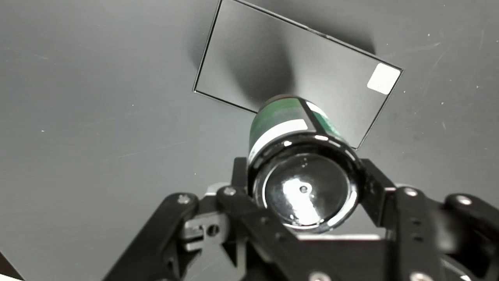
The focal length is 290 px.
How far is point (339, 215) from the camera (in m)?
0.162
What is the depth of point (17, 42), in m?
0.358
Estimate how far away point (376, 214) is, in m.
0.138
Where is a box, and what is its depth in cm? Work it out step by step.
Location: (327, 66)
Endpoints: (207, 41), (382, 105)
Size in the image = √((382 − 207)² + (105 − 41)²) = 186 px
Actual size ≈ 19.9 cm
Distance from the camera = focal length × actual size ÷ size in the image = 290 × 19.9 ÷ 186 = 31.0 cm
